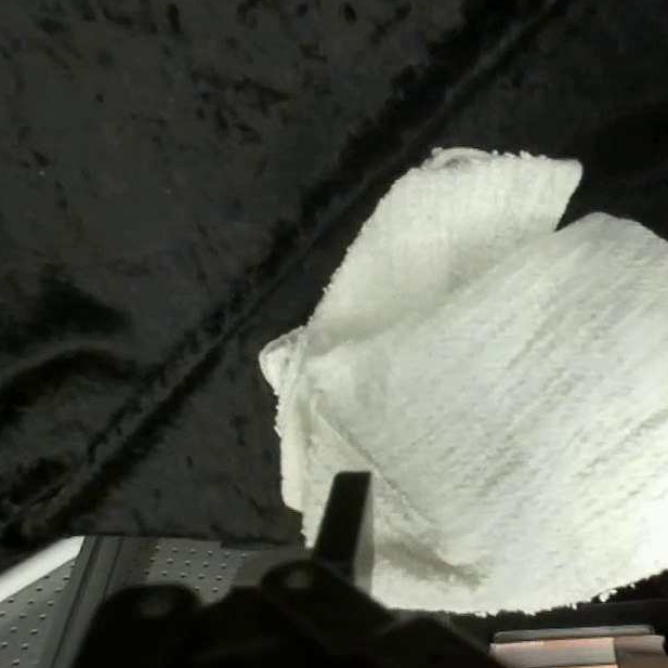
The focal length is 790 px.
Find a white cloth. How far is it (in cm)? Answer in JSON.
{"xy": [587, 404], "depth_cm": 20.8}
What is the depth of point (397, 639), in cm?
9.3
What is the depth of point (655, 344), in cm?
21.2
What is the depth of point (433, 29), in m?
0.224
